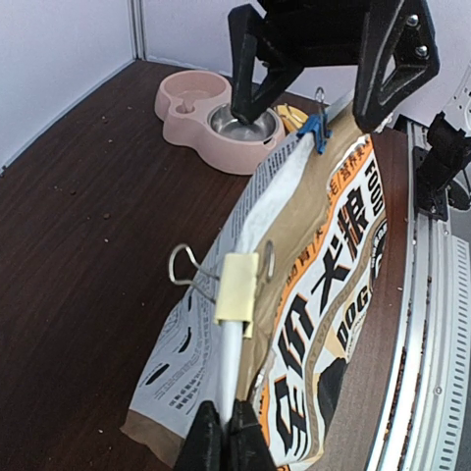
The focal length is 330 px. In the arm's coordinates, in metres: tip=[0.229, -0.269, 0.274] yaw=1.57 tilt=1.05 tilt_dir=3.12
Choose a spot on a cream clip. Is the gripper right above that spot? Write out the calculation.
Cream clip: at (237, 287)
Spot straight below the gripper: (217, 443)
Offset right in the picture ~ 0.004 m
Offset up in the picture ~ 0.038 m
Picture right, in the arm's axes = (cos(yaw), sin(yaw)) = (cos(1.57), sin(1.57)) = (0.001, 1.000)
Picture up, in the arm's axes = (-sin(yaw), cos(yaw)) = (-1.000, 0.001)
Move = offset right * picture right + offset up * picture up = 0.004 * (0.001, 1.000) + 0.038 * (-1.000, 0.001) = (-0.038, 0.004) m
New position = tip + move = (0.229, -0.269) + (-0.038, 0.004) = (0.191, -0.265) m
Distance to move = sqrt((-0.038)**2 + 0.004**2) = 0.038 m
Lined up (within 0.02 m)? 0.038 >= 0.02, so no
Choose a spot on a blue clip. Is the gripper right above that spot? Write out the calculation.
Blue clip: at (316, 128)
Spot straight below the gripper: (217, 443)
Offset right in the picture ~ 0.049 m
Offset up in the picture ~ 0.136 m
Picture right, in the arm's axes = (cos(yaw), sin(yaw)) = (cos(1.57), sin(1.57)) = (0.001, 1.000)
Picture up, in the arm's axes = (-sin(yaw), cos(yaw)) = (-1.000, 0.001)
Move = offset right * picture right + offset up * picture up = 0.049 * (0.001, 1.000) + 0.136 * (-1.000, 0.001) = (-0.136, 0.049) m
New position = tip + move = (0.229, -0.269) + (-0.136, 0.049) = (0.093, -0.220) m
Distance to move = sqrt((-0.136)**2 + 0.049**2) = 0.145 m
Lined up (within 0.02 m)? 0.145 >= 0.02, so no
